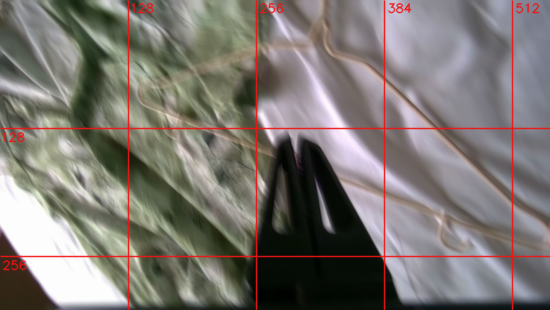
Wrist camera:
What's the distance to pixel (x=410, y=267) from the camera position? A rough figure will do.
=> Around 10in
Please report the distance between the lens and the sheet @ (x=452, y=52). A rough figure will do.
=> Around 7in
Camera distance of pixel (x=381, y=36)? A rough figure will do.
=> Around 8in
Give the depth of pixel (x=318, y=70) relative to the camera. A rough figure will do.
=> Around 9in
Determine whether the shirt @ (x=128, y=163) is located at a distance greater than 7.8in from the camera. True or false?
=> True
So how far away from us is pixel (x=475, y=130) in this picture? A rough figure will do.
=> Around 8in
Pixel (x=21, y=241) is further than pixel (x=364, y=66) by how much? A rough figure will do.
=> Around 17in
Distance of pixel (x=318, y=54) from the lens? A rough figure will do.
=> Around 9in
